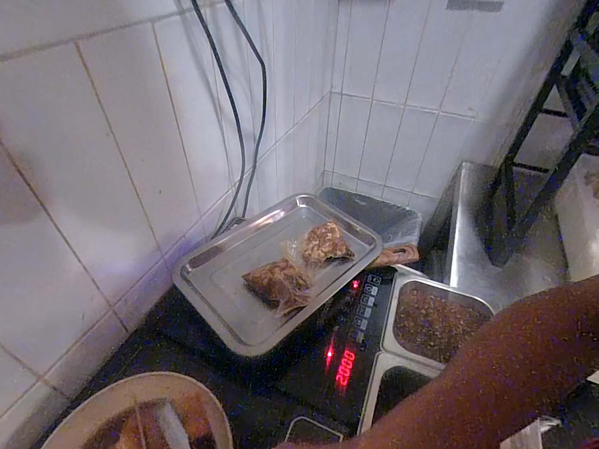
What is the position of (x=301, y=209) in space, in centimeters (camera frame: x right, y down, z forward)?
(0.5, -3.0, 62.5)

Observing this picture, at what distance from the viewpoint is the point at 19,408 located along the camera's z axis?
359mm

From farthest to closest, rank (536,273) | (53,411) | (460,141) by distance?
(460,141) > (536,273) > (53,411)

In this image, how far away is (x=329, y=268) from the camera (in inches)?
20.67

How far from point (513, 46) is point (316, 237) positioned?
0.747 meters

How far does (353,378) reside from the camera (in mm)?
443

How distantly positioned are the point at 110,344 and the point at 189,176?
269mm

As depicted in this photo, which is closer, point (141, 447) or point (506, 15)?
point (141, 447)

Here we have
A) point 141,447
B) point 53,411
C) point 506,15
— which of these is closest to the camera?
point 141,447

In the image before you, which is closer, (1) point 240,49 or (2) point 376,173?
(1) point 240,49

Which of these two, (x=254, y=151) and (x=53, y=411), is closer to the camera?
(x=53, y=411)

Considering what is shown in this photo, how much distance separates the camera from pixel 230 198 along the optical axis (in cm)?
64.1

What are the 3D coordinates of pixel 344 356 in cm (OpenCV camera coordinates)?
(6.6, 19.2, 46.4)

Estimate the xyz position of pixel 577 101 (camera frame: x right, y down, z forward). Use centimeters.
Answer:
(59.1, -26.3, 68.2)

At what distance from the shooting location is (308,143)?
1058 mm

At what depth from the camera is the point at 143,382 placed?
0.391 meters

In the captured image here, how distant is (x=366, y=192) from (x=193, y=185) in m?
0.776

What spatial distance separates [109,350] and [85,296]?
0.101 metres

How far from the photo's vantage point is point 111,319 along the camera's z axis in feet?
1.459

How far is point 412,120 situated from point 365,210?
364mm

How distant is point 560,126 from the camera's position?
731 mm

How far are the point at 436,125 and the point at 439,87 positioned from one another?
101mm

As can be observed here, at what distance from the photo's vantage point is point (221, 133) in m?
0.558
